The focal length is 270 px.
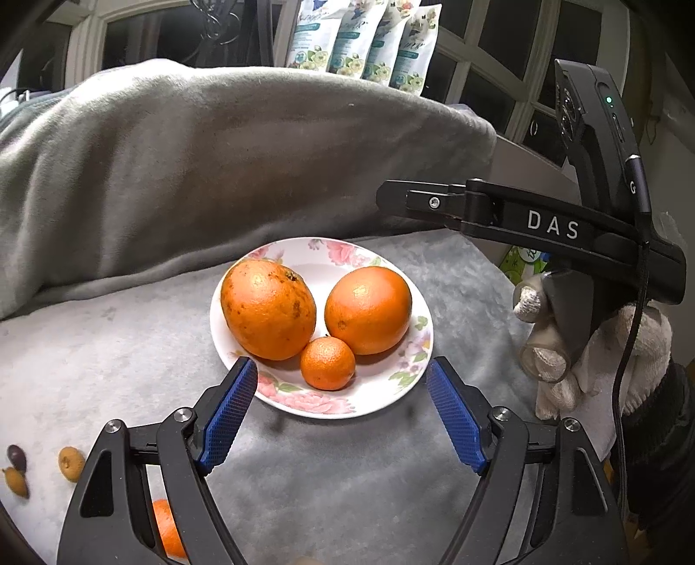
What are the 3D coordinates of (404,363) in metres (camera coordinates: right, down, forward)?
(0.046, 0.056, 0.192)

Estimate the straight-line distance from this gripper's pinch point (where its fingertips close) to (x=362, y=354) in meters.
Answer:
0.063

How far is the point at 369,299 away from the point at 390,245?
0.179m

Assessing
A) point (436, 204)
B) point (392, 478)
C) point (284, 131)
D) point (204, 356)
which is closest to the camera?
point (436, 204)

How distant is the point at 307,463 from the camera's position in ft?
0.475

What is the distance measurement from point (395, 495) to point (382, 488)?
1.1cm

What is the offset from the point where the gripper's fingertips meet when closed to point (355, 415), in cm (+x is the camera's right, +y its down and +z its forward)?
(0.8, 4.2, 1.9)

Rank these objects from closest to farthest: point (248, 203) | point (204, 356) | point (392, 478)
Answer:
1. point (392, 478)
2. point (204, 356)
3. point (248, 203)

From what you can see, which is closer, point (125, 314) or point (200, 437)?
point (200, 437)

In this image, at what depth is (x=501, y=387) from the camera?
20.4 centimetres

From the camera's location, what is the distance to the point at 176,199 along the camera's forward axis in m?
0.192

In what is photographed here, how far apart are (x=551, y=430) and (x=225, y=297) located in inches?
6.94

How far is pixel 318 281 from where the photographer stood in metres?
0.256

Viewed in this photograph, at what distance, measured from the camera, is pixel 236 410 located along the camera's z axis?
8.6 cm

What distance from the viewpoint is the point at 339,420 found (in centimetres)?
17.1

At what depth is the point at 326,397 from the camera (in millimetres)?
166

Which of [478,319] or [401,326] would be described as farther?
[478,319]

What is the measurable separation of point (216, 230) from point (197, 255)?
0.035m

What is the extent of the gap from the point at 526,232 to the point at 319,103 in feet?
0.702

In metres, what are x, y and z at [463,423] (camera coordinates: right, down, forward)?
(0.038, 0.042, 0.070)

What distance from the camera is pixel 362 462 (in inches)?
5.94

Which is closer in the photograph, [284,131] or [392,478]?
[392,478]

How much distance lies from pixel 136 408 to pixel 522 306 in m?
0.267

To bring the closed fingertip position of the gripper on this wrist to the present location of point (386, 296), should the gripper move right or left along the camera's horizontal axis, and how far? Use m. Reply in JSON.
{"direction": "right", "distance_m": 0.031}

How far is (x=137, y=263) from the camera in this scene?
0.715ft

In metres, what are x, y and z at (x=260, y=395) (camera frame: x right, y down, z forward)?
(-0.049, 0.064, 0.147)

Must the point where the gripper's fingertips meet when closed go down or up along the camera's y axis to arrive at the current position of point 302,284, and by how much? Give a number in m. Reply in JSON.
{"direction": "up", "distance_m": 0.038}
